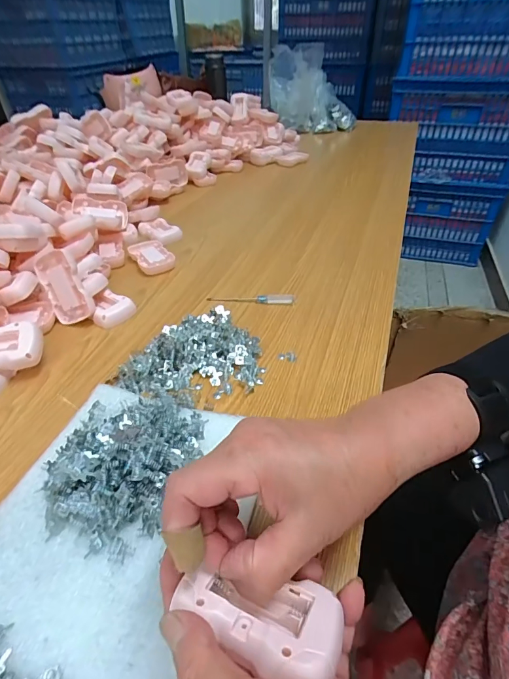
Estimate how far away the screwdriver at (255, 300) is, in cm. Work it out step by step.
Opposite edges: (207, 299), (294, 299)
Actual span across the line of sight ≈ 11.8 cm
Apparent span = 294 − 207 = 87 px
Focal length ≈ 380 px
Distance = focal length × actual span / apparent span = 380 × 11.8 / 87 = 51.5 cm
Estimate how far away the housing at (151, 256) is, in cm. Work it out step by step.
Opposite edges: (129, 257), (175, 257)
Actual span across the line of sight ≈ 7.2 cm
Apparent span = 175 − 129 = 46 px
Distance = focal length × actual span / apparent span = 380 × 7.2 / 46 = 59.5 cm
